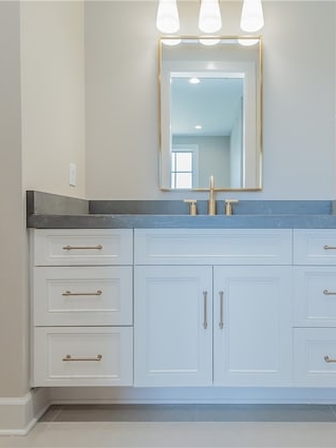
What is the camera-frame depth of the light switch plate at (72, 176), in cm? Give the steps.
Edge pixels: (72, 163), (72, 186)
Physical span across the line of sight ≈ 12.3 cm
Span in the image = 186 - 163 = 23 px
Focal length ≈ 360 px
Distance from the camera = focal length * physical span / span in the image = 360 * 12.3 / 23 = 192.5 cm
